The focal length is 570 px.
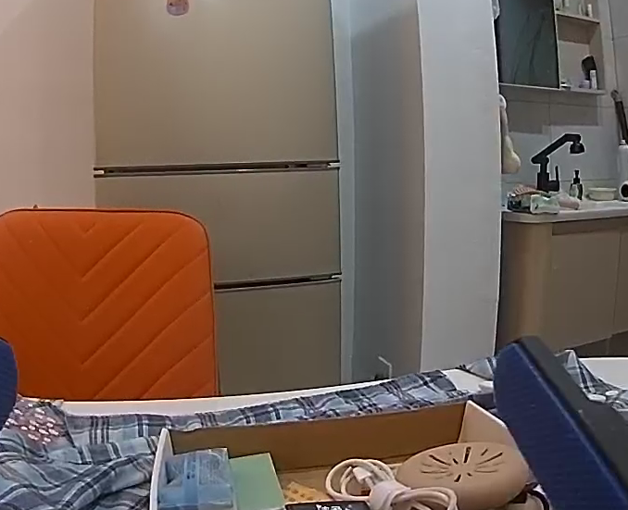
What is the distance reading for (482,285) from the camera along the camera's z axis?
4.799 feet

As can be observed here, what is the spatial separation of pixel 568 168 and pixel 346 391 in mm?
1737

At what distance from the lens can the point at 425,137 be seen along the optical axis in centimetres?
135.8

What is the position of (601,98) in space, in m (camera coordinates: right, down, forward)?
(1.191, -0.590, 2.052)

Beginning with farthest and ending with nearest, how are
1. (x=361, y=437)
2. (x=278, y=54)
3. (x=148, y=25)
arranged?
(x=278, y=54), (x=148, y=25), (x=361, y=437)

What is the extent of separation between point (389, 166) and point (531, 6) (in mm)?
932

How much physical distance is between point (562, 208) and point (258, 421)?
1.308 m

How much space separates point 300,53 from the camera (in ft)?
3.804

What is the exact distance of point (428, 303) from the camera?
1419mm

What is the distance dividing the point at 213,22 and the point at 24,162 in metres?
0.759

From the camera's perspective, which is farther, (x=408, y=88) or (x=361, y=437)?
(x=408, y=88)

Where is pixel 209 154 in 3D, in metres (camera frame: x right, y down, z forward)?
(-0.210, -0.203, 1.127)

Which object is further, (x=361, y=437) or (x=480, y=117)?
(x=480, y=117)

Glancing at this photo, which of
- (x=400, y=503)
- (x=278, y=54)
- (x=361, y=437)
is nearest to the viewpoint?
(x=400, y=503)

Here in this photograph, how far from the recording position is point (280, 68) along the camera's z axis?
1.150 meters

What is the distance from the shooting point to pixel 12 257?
27.70 inches

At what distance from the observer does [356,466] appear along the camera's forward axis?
1.163 ft

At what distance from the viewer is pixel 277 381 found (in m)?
1.241

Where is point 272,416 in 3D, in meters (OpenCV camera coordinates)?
(-0.035, 0.150, 0.509)

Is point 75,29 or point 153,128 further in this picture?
point 75,29

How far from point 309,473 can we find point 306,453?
17 mm

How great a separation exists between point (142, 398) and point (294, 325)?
572 millimetres

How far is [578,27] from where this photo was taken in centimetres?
196.3
